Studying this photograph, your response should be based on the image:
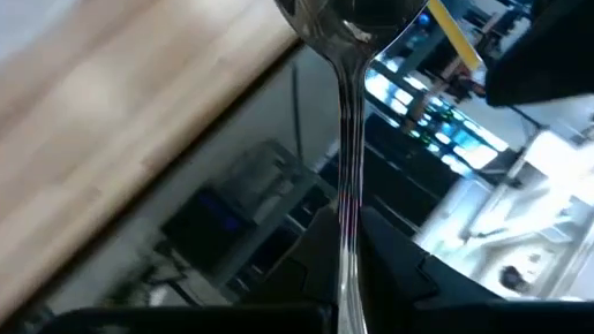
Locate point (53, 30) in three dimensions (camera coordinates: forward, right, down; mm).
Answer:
(290, -183, -103)

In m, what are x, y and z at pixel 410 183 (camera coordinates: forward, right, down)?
(4.084, 1.252, 0.184)

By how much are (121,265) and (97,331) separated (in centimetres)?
304.3

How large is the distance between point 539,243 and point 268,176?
267.0cm

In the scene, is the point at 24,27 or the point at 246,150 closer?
the point at 24,27

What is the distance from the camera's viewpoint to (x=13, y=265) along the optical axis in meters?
0.44

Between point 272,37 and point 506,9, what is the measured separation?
12.726 ft

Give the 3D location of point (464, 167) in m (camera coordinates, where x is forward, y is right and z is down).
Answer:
(3.932, 1.800, 0.006)

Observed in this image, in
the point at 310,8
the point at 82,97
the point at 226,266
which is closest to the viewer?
the point at 310,8

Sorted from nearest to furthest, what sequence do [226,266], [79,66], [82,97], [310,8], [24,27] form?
[310,8] < [24,27] < [79,66] < [82,97] < [226,266]

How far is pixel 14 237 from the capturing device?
16.06 inches

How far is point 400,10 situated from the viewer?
97mm

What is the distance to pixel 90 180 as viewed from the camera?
439 millimetres

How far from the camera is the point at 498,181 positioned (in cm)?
385.0

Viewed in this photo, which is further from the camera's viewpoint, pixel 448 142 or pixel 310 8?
pixel 448 142

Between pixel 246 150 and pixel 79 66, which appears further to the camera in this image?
pixel 246 150

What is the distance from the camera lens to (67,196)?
42.9 centimetres

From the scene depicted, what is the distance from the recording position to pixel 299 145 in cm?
404.4

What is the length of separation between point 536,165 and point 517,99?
430.6cm

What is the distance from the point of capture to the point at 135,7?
331 millimetres

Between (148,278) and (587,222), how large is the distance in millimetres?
3679

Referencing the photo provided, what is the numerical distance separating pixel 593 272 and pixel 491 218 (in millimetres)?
1065

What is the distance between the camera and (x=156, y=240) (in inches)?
115.33
